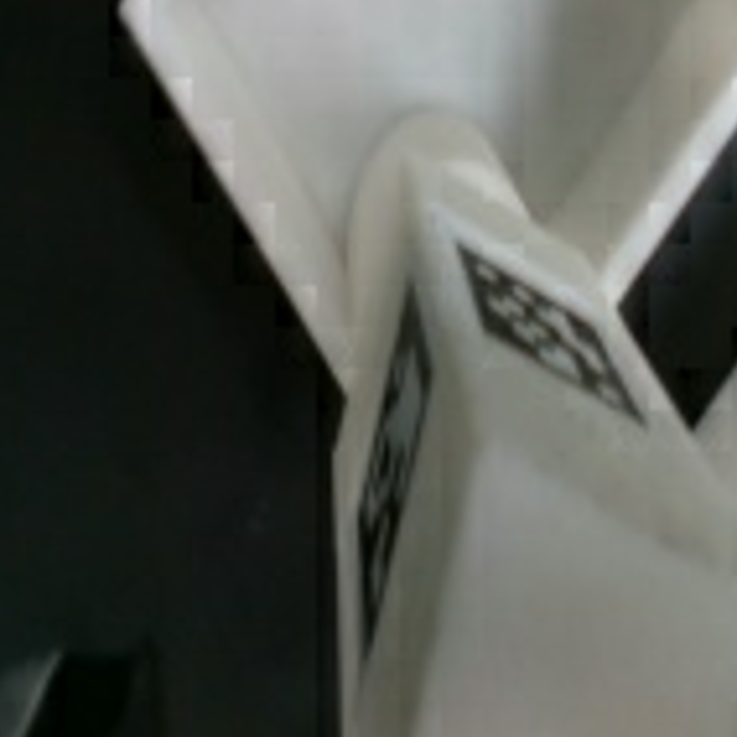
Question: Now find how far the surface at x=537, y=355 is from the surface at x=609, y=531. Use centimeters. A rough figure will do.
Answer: 2

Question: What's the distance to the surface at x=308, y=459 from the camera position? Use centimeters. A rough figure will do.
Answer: 17

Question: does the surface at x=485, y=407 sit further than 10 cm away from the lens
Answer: No

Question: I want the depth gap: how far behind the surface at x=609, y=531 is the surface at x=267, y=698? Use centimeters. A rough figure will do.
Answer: 11

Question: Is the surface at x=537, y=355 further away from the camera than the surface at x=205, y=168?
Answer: No

